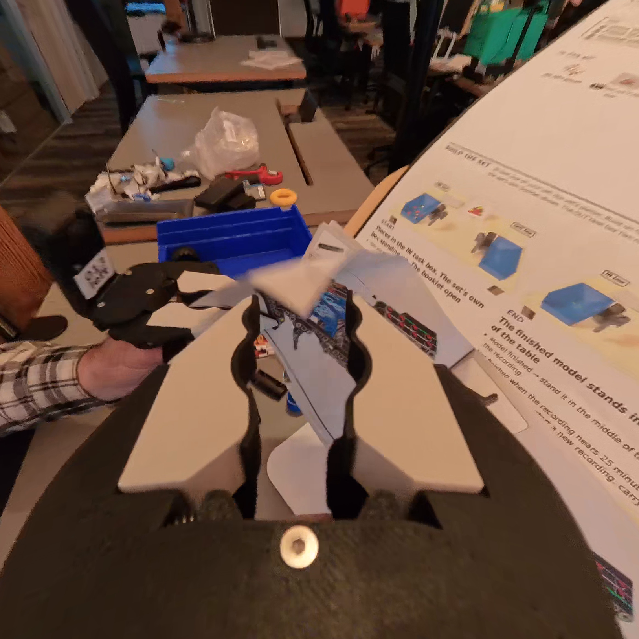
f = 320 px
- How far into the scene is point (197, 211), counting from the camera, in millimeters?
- 778 mm
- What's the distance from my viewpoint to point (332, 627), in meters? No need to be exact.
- 0.04 m
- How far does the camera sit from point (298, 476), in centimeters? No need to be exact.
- 40 cm
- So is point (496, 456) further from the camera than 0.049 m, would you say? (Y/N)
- Y
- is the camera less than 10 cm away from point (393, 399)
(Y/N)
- Y
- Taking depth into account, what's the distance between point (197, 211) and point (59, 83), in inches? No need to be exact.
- 181 in
